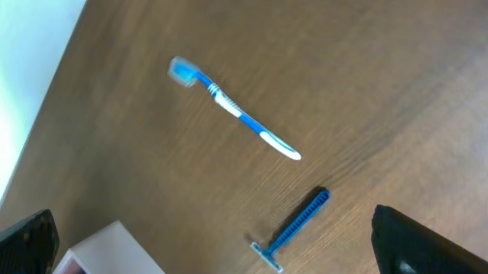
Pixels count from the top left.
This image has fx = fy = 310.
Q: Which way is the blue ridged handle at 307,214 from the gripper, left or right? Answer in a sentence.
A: To bring the tool in line with the blue ridged handle at 307,214, nudge it right.
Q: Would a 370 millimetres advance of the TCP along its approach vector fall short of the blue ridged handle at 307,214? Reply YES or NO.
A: NO
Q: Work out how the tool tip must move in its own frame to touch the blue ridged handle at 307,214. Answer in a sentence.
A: The fingertips will meet the blue ridged handle at 307,214 after a gripper-frame move of 110 millimetres to the right, 176 millimetres down and 197 millimetres forward.
